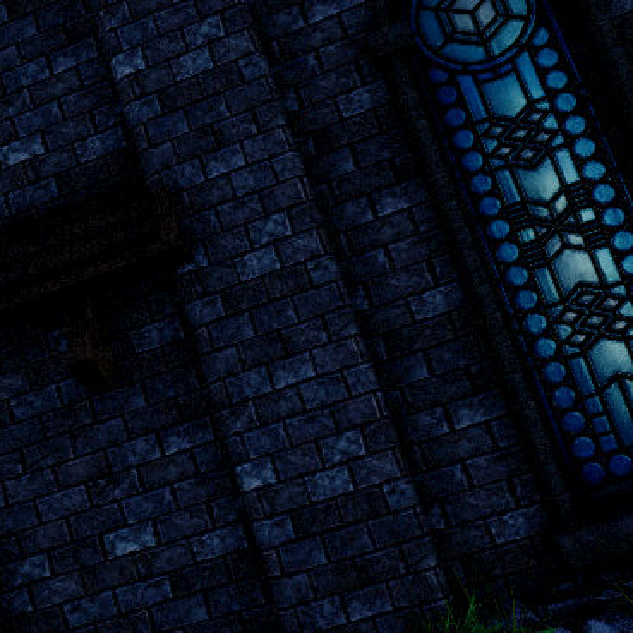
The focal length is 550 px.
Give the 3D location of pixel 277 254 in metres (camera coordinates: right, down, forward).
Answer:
(-0.28, -0.38, 3.68)

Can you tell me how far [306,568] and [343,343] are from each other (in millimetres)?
1421

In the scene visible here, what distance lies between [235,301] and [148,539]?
1.72 meters

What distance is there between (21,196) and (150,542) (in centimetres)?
272

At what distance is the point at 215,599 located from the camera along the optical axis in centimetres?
336

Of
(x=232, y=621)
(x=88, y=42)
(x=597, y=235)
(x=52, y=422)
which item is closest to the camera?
(x=232, y=621)

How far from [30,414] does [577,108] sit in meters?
4.26

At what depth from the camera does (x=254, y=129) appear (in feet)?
12.7

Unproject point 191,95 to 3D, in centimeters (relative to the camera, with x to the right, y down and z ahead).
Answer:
(-88, -149, 393)

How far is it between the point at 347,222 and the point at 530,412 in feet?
5.60

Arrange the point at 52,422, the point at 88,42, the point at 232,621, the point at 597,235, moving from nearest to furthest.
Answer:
the point at 232,621, the point at 52,422, the point at 597,235, the point at 88,42

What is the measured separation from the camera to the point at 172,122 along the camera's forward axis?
389 centimetres

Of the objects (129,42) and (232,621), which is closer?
(232,621)

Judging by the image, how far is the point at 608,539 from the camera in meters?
3.31

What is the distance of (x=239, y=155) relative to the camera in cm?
383

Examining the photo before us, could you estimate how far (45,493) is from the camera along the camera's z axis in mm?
3497

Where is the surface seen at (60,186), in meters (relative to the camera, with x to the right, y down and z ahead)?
(-1.90, -0.95, 4.01)

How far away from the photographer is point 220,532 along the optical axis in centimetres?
346

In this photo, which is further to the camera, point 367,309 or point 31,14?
point 31,14

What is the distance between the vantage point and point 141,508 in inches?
137

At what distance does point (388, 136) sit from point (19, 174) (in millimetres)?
2692

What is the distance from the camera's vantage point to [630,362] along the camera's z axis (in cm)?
378

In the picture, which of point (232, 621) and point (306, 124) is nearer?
point (232, 621)
